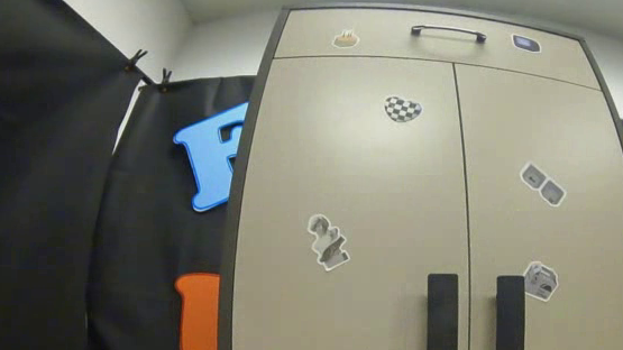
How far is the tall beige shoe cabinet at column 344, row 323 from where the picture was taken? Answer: 32.4 cm.
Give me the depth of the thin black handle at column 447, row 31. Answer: 50.7 cm.
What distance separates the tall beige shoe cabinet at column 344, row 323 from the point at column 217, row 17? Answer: 213.9 cm.
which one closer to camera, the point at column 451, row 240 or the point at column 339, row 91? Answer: The point at column 451, row 240.
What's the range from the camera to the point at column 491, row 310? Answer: 31.2 cm.
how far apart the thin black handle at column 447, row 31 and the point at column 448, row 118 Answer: 20.7 cm.
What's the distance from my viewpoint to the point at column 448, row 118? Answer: 42.1 cm.
